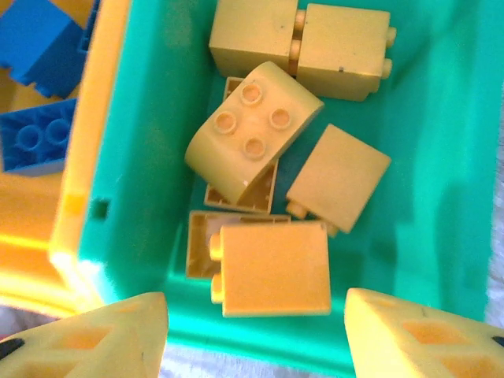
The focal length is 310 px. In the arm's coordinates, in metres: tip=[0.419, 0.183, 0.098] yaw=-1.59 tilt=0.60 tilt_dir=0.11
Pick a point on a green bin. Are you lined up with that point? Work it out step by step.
Green bin: at (417, 246)
Where the gripper would land if it went straight down: (260, 295)
Gap right in the picture ≈ 0.058 m
Gap up in the picture ≈ 0.016 m
Picture right, in the arm's axes = (cos(yaw), sin(yaw)) = (cos(-1.59), sin(-1.59)) = (-0.019, -1.000)
Picture up, in the arm's axes = (-sin(yaw), cos(yaw)) = (1.000, -0.019)
Move = gap right × picture right + gap up × picture up = 0.058 × (-0.019, -1.000) + 0.016 × (1.000, -0.019) = (0.015, -0.058) m
Target = tip + move = (0.419, 0.183) + (0.015, -0.058) = (0.434, 0.125) m
Length of the move = √(0.015² + (-0.058)²) = 0.060 m
Lined up (within 0.02 m)? 0.060 ≥ 0.02, so no
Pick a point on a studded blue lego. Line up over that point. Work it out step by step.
Studded blue lego: at (39, 37)
Where the gripper would land if it went straight down: (260, 295)
Gap right in the picture ≈ -0.109 m
Gap up in the picture ≈ 0.123 m
Picture right, in the arm's axes = (cos(yaw), sin(yaw)) = (cos(-1.59), sin(-1.59)) = (-0.019, -1.000)
Picture up, in the arm's axes = (-sin(yaw), cos(yaw)) = (1.000, -0.019)
Move = gap right × picture right + gap up × picture up = -0.109 × (-0.019, -1.000) + 0.123 × (1.000, -0.019) = (0.125, 0.107) m
Target = tip + move = (0.419, 0.183) + (0.125, 0.107) = (0.544, 0.290) m
Length of the move = √(0.125² + 0.107²) = 0.165 m
Lined up before the move (within 0.02 m)? 0.165 ≥ 0.02, so no
